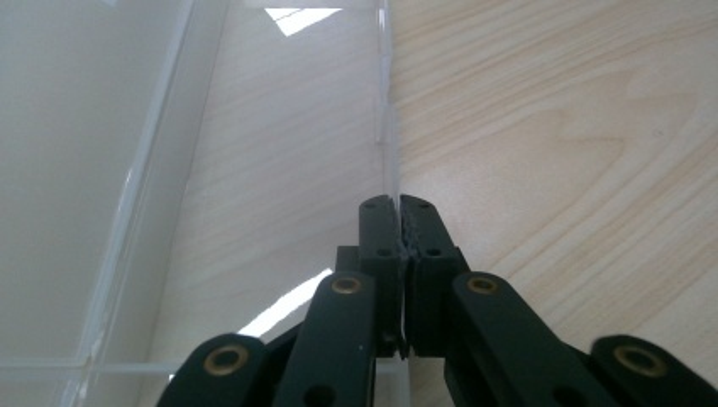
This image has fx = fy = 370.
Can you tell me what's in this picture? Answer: A black two-fingered gripper reaches over a pale wood-grain surface, with a clear plastic container or tray on the left.
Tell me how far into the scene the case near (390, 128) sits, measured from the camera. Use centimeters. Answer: about 13.4 centimetres
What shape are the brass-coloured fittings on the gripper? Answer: They are round, like small rings.
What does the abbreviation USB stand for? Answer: Universal Serial Bus
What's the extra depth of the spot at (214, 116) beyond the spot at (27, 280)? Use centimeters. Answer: about 4.3 centimetres
